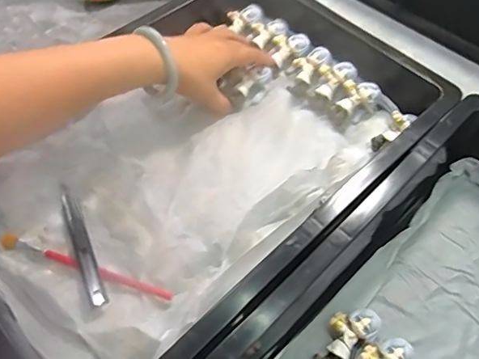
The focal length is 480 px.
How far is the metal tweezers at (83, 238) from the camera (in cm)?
42.5
